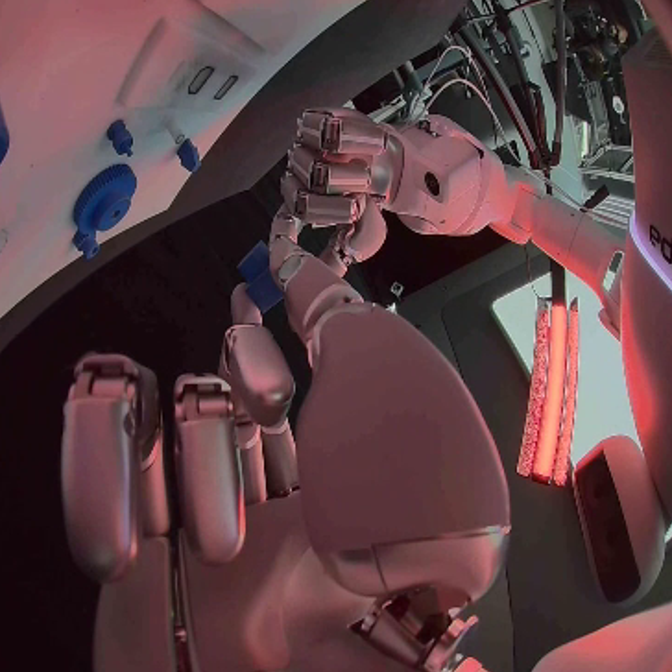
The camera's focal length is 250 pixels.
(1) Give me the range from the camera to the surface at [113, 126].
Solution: 9.8 centimeters or so.
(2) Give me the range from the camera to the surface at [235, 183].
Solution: 51.0 centimeters or so.
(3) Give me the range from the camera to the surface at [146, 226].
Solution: 28.4 centimeters or so.
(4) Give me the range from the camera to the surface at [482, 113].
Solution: 96.5 centimeters or so.
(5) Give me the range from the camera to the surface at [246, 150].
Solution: 36.4 centimeters or so.
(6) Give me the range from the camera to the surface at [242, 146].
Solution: 33.9 centimeters or so.
